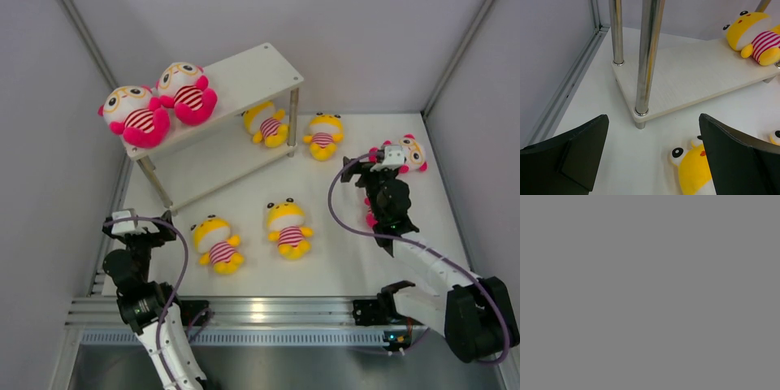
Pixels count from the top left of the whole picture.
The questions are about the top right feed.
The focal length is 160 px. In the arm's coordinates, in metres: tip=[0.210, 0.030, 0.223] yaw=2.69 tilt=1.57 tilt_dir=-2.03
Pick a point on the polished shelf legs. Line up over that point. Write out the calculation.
Polished shelf legs: pixel (648, 56)
Spot straight below the gripper: (641, 176)
Gap right in the picture ~ -0.007 m (measured in the arm's xy plane; from this camera angle, the point appears right of the landing spot)
Gap up in the picture ~ 0.097 m
Picture right, in the arm's axes = (cos(yaw), sin(yaw)) = (cos(2.69), sin(2.69)) = (-0.900, 0.436)
Picture up, in the arm's axes = (-sin(yaw), cos(yaw)) = (-0.436, -0.900)
Move = gap right * picture right + gap up * picture up = -0.007 * (-0.900, 0.436) + 0.097 * (-0.436, -0.900) = (-0.036, -0.090) m
New position = tip + move = (0.210, 0.030) + (-0.036, -0.090) = (0.174, -0.060) m
Distance to move = sqrt((-0.036)**2 + (-0.090)**2) = 0.097 m
Already lined up (within 0.02 m)? 0.097 >= 0.02, so no
